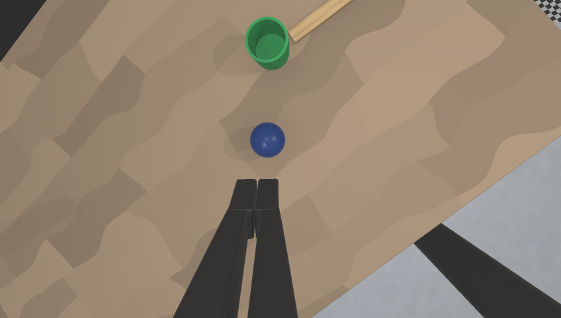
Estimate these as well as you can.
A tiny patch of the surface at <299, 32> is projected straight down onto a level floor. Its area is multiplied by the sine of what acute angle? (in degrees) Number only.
90
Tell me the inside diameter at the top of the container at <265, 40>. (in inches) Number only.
1.6
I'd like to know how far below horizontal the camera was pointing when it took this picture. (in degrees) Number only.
81
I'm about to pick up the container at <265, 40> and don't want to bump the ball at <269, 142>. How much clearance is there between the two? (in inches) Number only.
2.5
